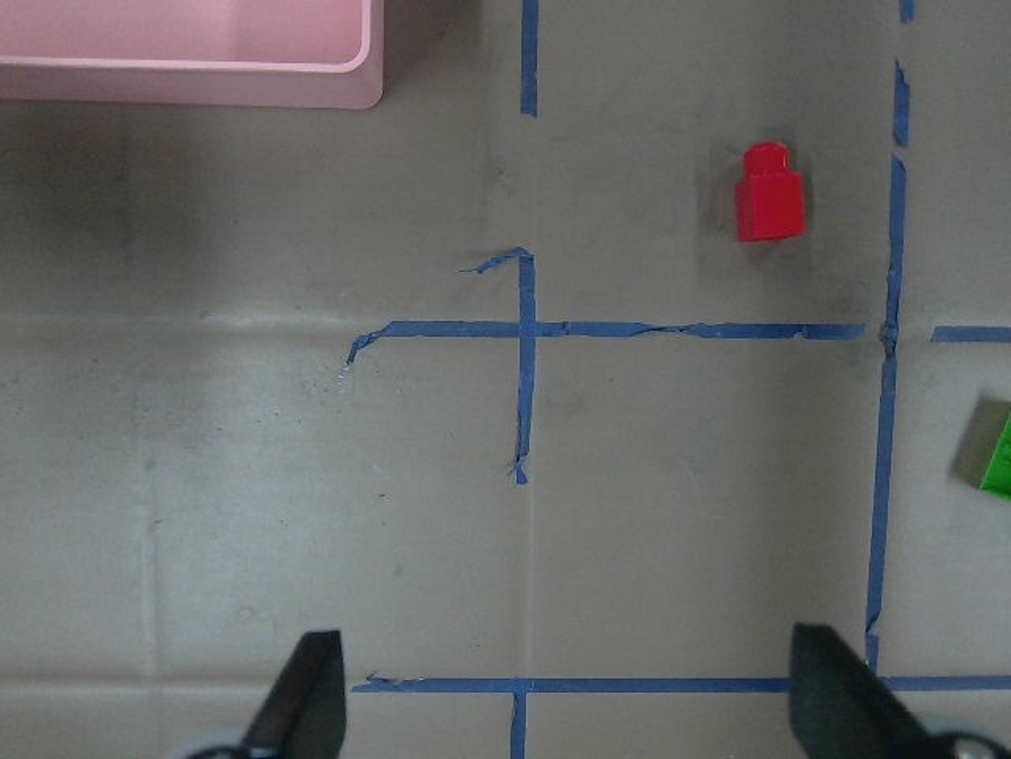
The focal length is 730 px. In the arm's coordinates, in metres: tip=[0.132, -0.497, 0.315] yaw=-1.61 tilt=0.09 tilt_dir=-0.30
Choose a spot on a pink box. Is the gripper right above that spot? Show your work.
Pink box: pixel (206, 32)
Where the gripper would land: (518, 455)
Error right in the picture ≈ -0.188 m
Error up in the picture ≈ 0.270 m
Picture right, in the arm's axes = (cos(yaw), sin(yaw)) = (cos(-1.61), sin(-1.61)) = (-0.039, -0.999)
Picture up, in the arm's axes = (-sin(yaw), cos(yaw)) = (0.999, -0.039)
Move = error right × picture right + error up × picture up = -0.188 × (-0.039, -0.999) + 0.270 × (0.999, -0.039) = (0.277, 0.177) m
Target = tip + move = (0.132, -0.497) + (0.277, 0.177) = (0.409, -0.320) m
Distance to move = √(0.277² + 0.177²) = 0.329 m
Lined up (within 0.02 m)? 0.329 ≥ 0.02, so no
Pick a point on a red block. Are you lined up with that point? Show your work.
Red block: pixel (770, 190)
Where the gripper would land: (518, 455)
Error right in the picture ≈ 0.154 m
Error up in the picture ≈ 0.161 m
Picture right, in the arm's axes = (cos(yaw), sin(yaw)) = (cos(-1.61), sin(-1.61)) = (-0.039, -0.999)
Picture up, in the arm's axes = (-sin(yaw), cos(yaw)) = (0.999, -0.039)
Move = error right × picture right + error up × picture up = 0.154 × (-0.039, -0.999) + 0.161 × (0.999, -0.039) = (0.155, -0.160) m
Target = tip + move = (0.132, -0.497) + (0.155, -0.160) = (0.287, -0.657) m
Distance to move = √(0.155² + (-0.160)²) = 0.223 m
Lined up (within 0.02 m)? 0.223 ≥ 0.02, so no
